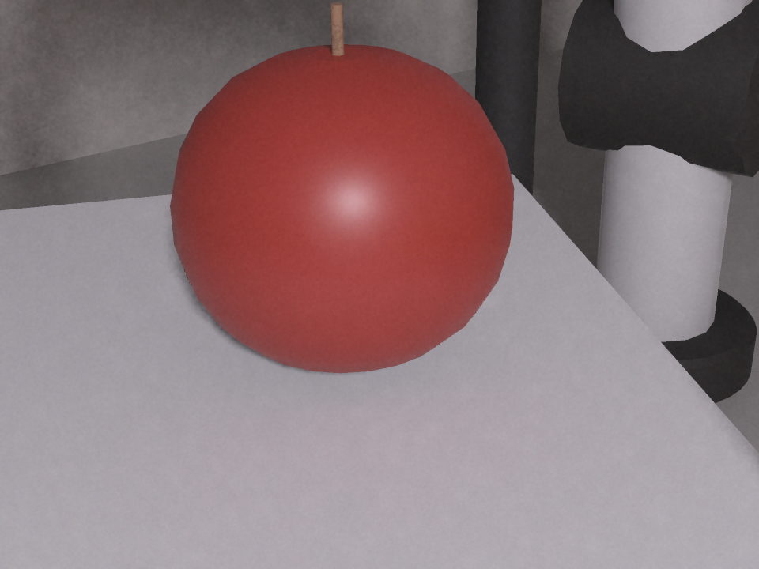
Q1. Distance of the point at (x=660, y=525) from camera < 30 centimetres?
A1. Yes.

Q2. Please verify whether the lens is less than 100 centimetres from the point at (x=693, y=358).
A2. Yes.

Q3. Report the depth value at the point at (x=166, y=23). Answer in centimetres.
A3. 109 centimetres.

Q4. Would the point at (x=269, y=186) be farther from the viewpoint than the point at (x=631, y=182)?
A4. No.

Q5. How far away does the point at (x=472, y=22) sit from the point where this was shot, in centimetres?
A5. 131 centimetres.

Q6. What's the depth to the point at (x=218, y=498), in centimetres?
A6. 21 centimetres.

